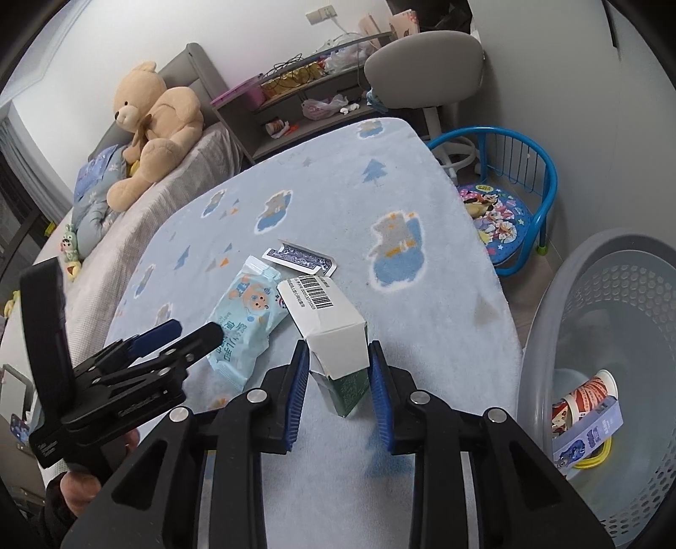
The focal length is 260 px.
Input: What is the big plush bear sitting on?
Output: The big plush bear is sitting on the bed.
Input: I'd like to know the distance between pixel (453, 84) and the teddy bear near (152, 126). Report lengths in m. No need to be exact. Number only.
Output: 1.47
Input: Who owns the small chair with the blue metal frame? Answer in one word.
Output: Unknown
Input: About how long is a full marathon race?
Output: About 42.2 kilometres
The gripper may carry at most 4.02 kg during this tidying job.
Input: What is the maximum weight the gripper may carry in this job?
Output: The gripper may carry at most 4.02 kg.
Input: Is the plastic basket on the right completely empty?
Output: No, there are some items inside the basket.
